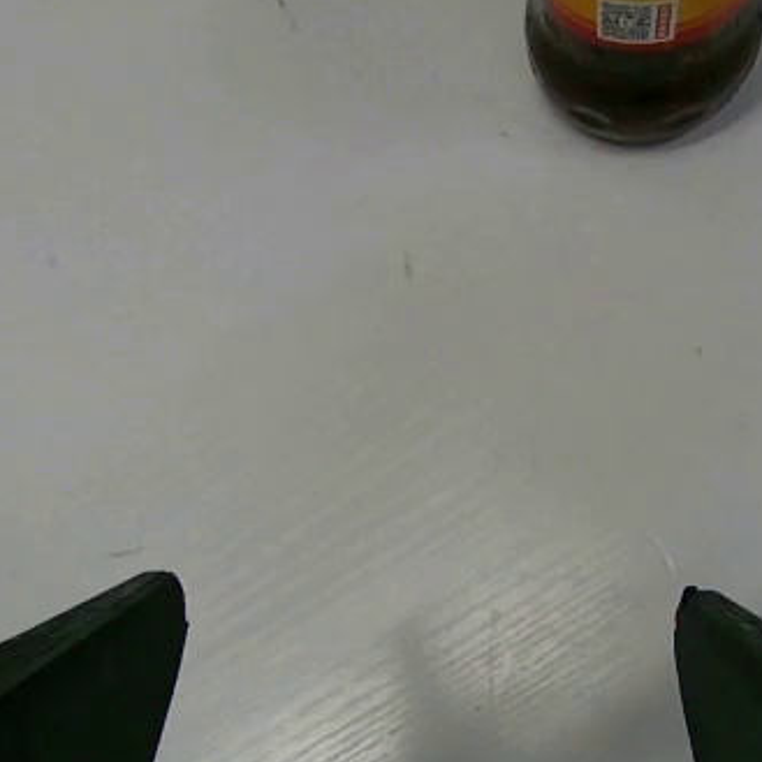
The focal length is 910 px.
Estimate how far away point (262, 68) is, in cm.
28.9
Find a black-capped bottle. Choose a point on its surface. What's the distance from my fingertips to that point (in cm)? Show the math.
Where the fingertips would meet: at (424, 601), depth ≈ 14.9 cm
Black-capped bottle: at (642, 22), depth ≈ 21.5 cm
Ahead = object depth - fingertip depth = 21.5 - 14.9 = 6.6 cm
Right of the fingertips ≈ 4.9 cm
Down from the fingertips ≈ -13.0 cm
Straight-line distance = √(ahead² + right² + down²) = √(6.6² + 4.9² + (-13.0)²) = 15.4 cm
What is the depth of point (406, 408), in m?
0.258
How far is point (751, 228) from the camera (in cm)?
25.4
